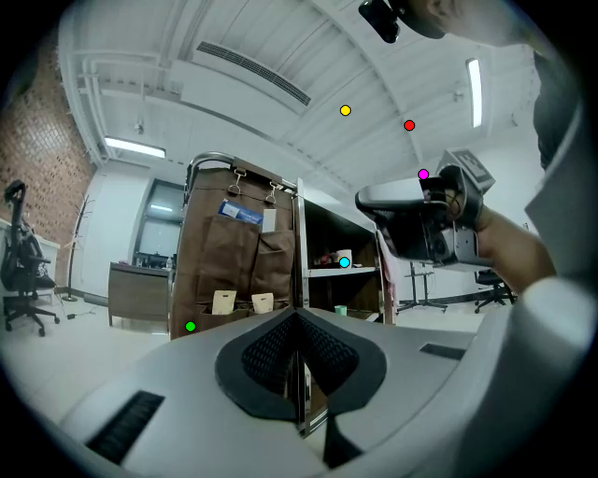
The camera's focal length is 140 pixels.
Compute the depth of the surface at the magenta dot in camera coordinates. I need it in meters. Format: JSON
{"answer_m": 2.629}
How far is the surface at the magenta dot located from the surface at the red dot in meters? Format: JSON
{"answer_m": 1.479}
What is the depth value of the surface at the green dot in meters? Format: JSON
{"answer_m": 0.221}
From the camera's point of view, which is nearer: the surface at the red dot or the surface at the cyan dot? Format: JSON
{"answer": "surface at the cyan dot"}
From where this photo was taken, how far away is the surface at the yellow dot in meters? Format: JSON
{"answer_m": 1.738}
